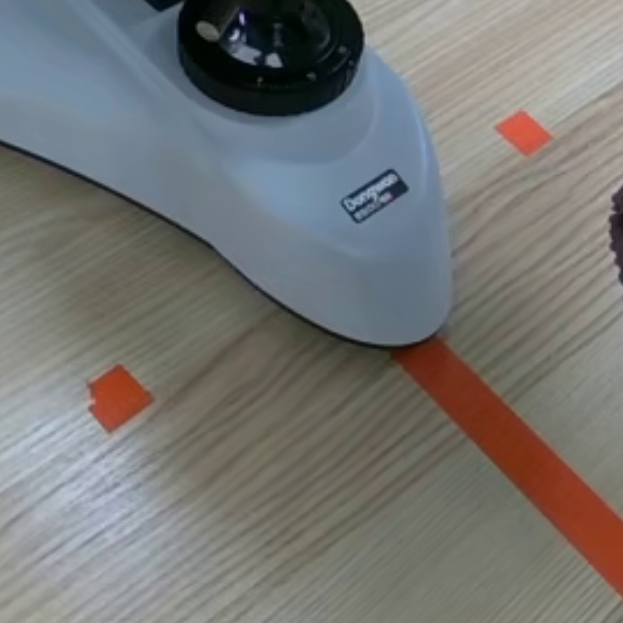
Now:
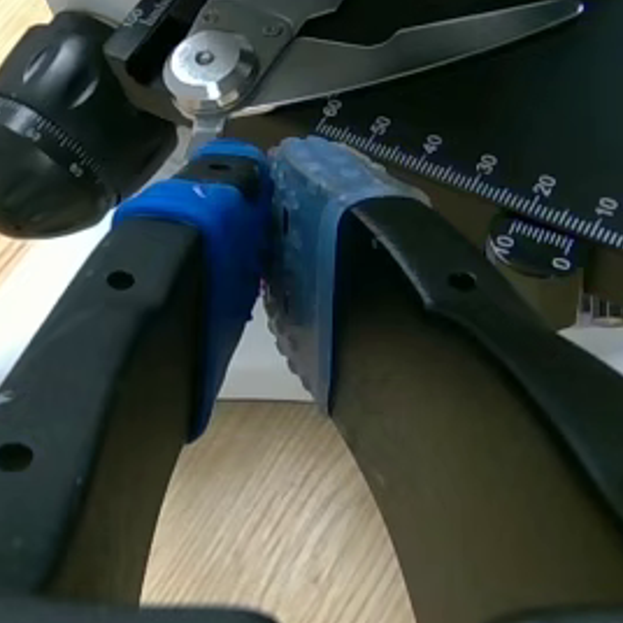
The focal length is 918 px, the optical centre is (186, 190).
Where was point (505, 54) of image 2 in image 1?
out of view
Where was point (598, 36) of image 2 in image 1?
out of view
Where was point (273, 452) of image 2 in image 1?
out of view
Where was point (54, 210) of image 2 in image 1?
out of view
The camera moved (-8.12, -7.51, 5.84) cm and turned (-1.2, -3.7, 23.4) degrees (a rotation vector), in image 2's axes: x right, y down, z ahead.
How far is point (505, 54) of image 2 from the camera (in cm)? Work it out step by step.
Same point in image 1: out of view, so can't triangulate
Estimated depth ≈ 16.0 cm
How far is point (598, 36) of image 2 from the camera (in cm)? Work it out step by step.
Same point in image 1: out of view, so can't triangulate
Estimated depth ≈ 15.7 cm
